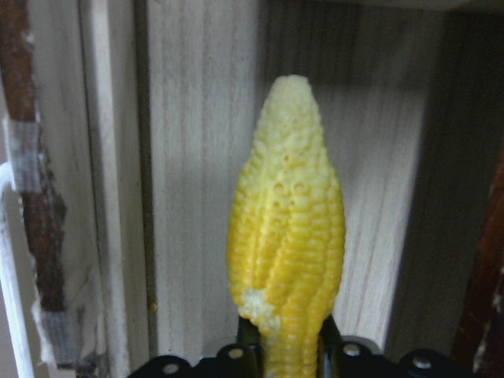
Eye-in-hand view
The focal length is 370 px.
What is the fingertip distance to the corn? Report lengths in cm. 6.1
